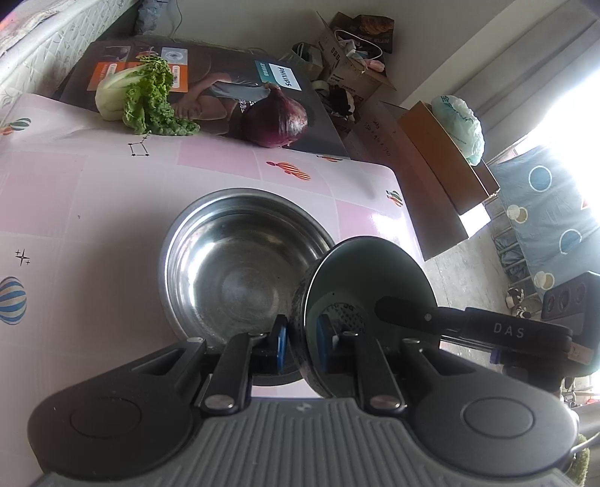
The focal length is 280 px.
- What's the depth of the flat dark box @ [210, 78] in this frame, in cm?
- 43.6 cm
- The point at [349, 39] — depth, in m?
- 1.089 m
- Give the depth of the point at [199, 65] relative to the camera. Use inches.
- 17.3 in
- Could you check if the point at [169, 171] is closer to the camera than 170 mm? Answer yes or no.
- no
